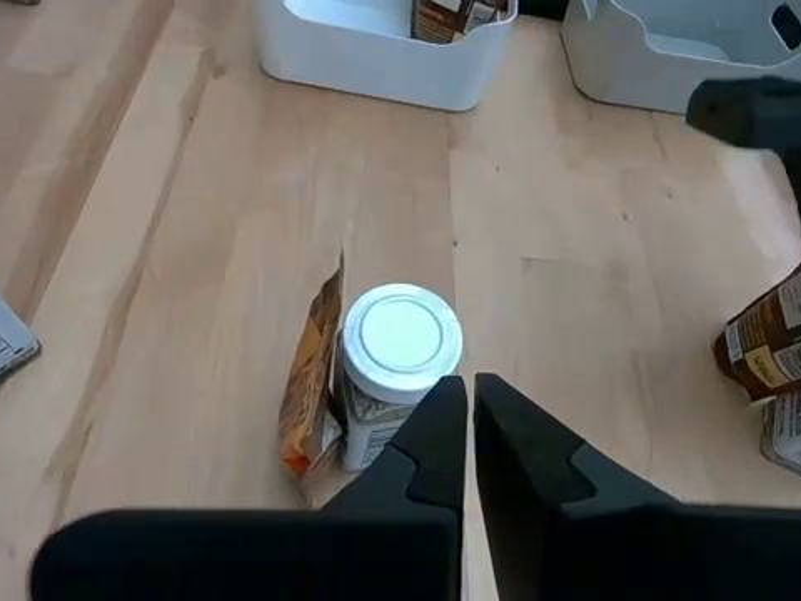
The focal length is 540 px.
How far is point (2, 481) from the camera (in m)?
0.245
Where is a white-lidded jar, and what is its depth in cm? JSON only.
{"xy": [403, 336], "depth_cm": 19.6}
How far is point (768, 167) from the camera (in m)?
0.464
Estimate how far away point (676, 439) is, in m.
0.311
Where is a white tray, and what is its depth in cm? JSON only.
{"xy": [339, 44], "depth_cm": 39.3}
